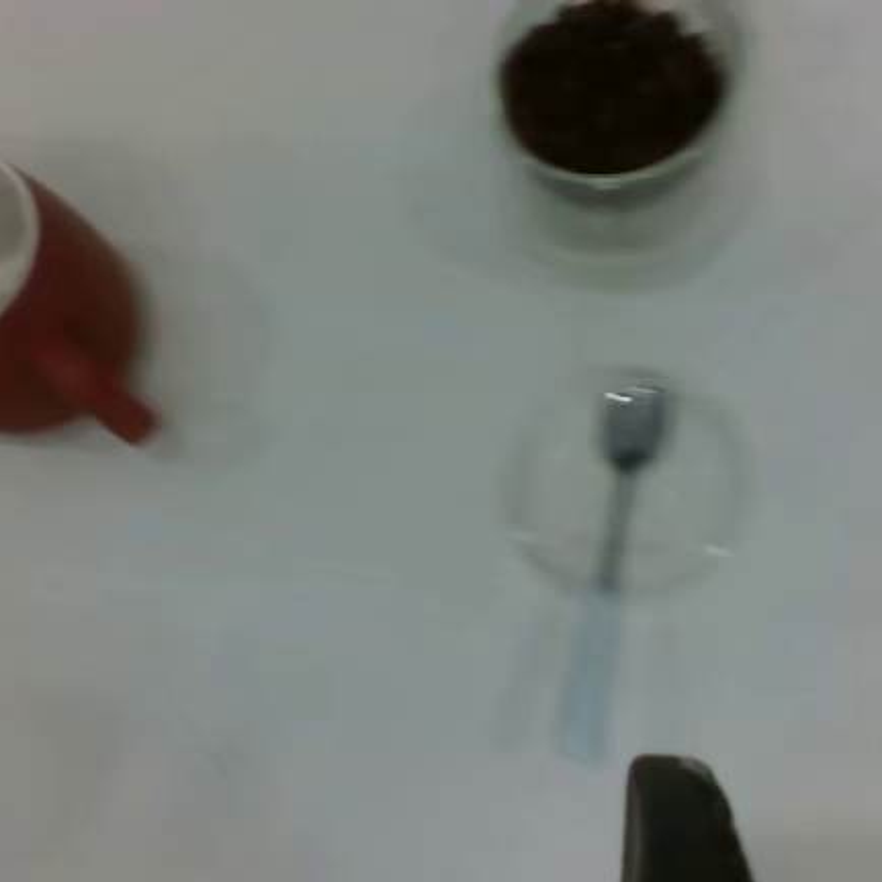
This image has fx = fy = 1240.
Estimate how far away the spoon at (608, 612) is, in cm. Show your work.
Real span ≈ 14.2 cm
Edge pixels: (587, 762), (641, 383)
Span in the image = √((641 − 587)² + (762 − 383)²) = 383 px
Distance from the camera = focal length × real span ÷ span in the image = 1240 × 14.2 ÷ 383 = 46.0 cm
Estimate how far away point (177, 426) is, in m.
0.505
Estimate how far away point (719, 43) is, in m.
0.421
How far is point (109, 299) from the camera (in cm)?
48.4
